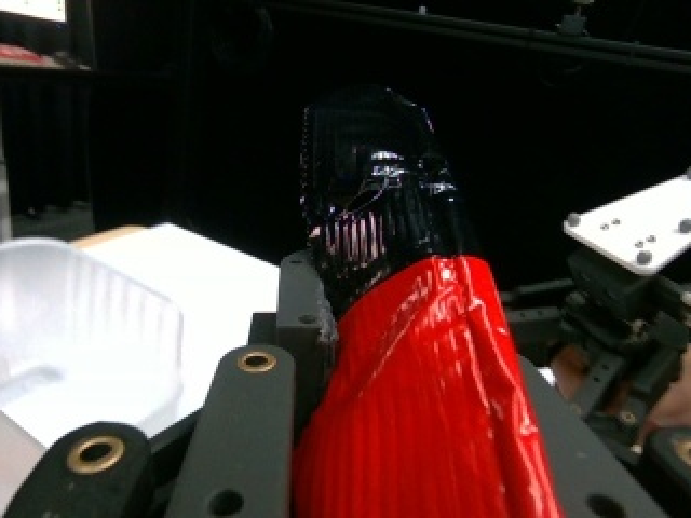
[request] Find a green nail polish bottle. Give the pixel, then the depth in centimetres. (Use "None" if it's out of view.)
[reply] None
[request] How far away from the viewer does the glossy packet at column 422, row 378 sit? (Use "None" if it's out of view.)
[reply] 6.8 centimetres
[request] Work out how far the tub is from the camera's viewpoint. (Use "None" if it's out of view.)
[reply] 29.6 centimetres
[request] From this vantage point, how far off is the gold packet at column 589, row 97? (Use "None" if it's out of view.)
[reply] None
